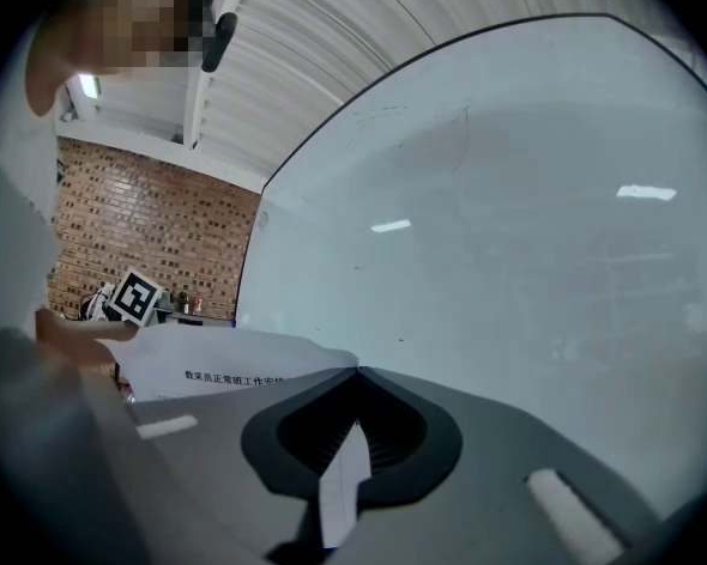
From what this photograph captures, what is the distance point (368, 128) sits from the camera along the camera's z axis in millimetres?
251

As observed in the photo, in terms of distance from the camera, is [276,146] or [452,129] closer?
[452,129]

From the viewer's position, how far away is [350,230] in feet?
0.754

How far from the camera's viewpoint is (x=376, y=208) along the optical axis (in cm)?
20.5

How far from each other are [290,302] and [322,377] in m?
0.234

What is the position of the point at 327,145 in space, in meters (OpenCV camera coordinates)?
(-0.058, -0.302, 0.340)

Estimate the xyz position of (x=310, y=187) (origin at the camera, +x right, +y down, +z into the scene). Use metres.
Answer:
(-0.088, -0.197, 0.345)

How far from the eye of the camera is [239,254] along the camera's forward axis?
1687 mm

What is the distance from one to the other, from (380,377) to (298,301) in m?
0.224

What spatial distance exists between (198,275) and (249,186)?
108.9cm

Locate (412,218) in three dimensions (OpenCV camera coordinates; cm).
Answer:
(5.9, -6.4, 16.9)

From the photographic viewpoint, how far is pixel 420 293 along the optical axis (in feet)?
0.495

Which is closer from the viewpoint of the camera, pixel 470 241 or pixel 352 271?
pixel 470 241

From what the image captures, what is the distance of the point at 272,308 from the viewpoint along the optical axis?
35.7cm

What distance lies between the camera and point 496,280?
0.110 m

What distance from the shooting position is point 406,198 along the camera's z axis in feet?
0.583

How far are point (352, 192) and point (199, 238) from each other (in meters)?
1.966

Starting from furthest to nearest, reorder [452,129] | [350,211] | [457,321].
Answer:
[350,211]
[452,129]
[457,321]

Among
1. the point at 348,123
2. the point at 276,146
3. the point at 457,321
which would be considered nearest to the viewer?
the point at 457,321

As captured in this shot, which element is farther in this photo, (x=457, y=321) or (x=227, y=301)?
(x=227, y=301)

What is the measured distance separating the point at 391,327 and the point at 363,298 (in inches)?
1.80

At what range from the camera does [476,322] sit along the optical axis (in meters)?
0.115

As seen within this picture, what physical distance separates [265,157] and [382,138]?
2014 millimetres
